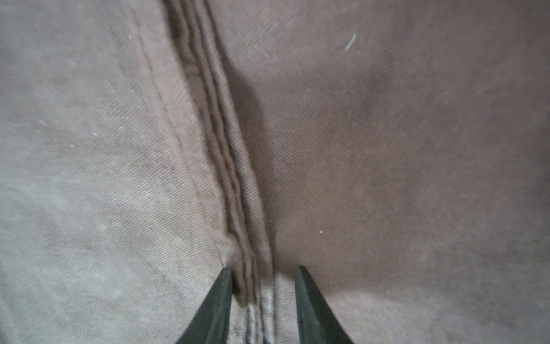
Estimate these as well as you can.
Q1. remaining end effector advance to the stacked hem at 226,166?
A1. 1.3 cm

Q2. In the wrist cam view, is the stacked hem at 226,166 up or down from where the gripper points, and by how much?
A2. up by 5.1 cm

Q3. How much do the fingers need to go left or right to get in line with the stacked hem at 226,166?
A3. left by 1.4 cm

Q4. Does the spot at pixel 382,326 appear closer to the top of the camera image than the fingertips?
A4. no

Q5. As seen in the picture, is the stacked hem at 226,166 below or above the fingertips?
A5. above

